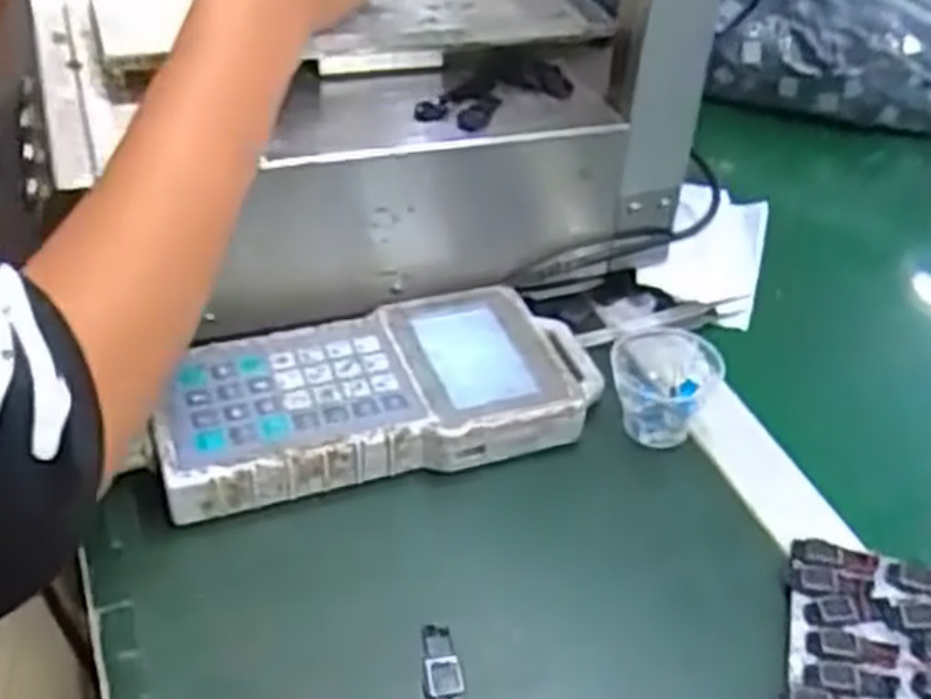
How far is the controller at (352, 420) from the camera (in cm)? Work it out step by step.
Edges: (153, 445), (590, 358)
True size ≈ 22.9 cm
Apparent size = √((590 - 153)² + (445 - 358)²) = 446 px
Focal length ≈ 1050 px
Depth = focal length · true size / apparent size = 1050 · 22.9 / 446 = 53.9 cm
